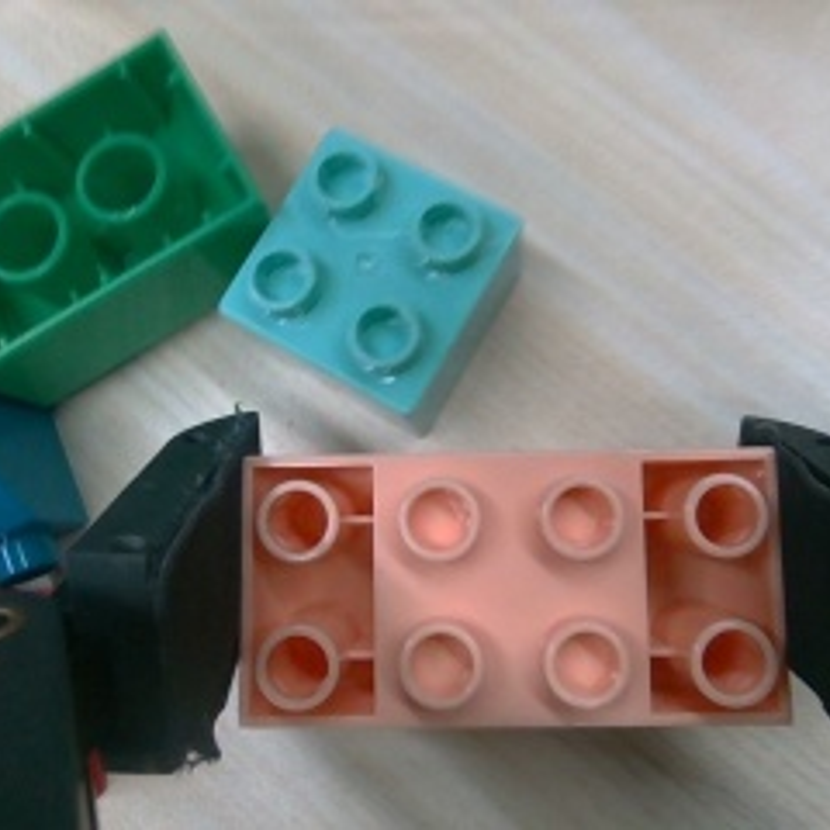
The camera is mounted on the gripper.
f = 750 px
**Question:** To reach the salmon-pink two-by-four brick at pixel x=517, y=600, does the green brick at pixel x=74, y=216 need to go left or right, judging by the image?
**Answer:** right

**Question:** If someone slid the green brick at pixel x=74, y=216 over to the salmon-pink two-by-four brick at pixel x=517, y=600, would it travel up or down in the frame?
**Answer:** down

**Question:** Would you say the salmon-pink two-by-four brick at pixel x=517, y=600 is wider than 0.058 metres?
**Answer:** no

